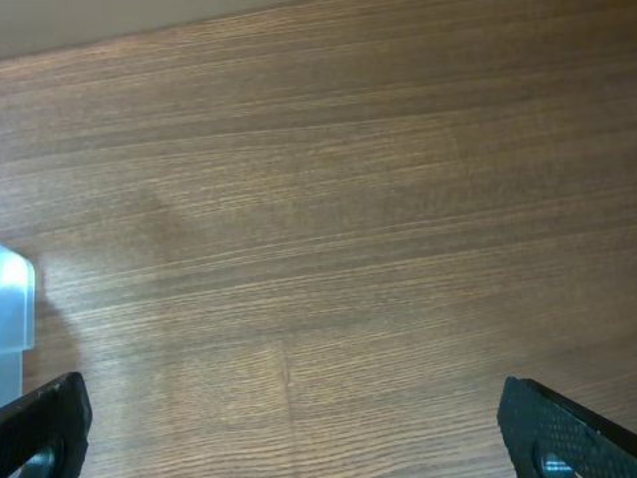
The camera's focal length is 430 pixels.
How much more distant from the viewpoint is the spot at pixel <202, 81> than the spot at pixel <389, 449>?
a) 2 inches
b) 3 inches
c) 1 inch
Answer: b
